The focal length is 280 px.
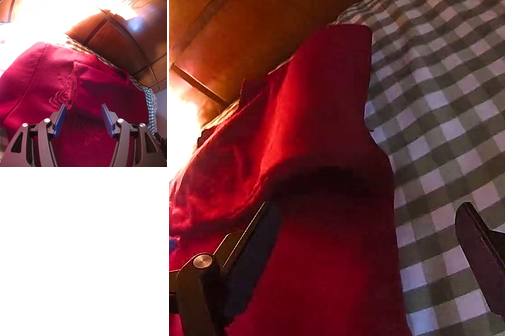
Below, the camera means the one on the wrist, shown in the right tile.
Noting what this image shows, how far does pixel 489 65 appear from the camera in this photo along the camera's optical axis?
0.18m

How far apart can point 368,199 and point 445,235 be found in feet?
0.20

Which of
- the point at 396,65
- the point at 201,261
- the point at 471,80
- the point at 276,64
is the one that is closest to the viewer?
the point at 201,261

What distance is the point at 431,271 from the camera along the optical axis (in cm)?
15.1

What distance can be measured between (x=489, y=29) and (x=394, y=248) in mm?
198

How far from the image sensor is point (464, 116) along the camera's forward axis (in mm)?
181

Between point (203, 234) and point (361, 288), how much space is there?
225mm

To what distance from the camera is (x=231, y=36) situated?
1.327 feet

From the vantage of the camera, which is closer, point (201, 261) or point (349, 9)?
point (201, 261)

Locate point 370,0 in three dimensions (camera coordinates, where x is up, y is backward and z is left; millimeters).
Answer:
(229, -328, -42)

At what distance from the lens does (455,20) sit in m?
0.22

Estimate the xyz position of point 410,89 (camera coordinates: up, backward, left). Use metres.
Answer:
(0.065, -0.217, -0.061)

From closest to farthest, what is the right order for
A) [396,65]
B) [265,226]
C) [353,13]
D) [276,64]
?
[265,226] < [396,65] < [353,13] < [276,64]

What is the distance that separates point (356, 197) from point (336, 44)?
0.472 feet

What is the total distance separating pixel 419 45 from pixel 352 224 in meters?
0.17

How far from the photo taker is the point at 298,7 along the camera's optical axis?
0.38m

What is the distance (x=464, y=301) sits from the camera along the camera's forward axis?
0.13m

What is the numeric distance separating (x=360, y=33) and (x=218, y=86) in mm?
342

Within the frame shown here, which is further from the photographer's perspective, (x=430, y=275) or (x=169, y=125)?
(x=169, y=125)

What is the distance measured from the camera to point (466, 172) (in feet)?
0.54

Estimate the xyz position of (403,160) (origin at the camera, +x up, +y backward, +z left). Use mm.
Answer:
(5, -199, -49)

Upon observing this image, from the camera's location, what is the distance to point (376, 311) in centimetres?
14.9
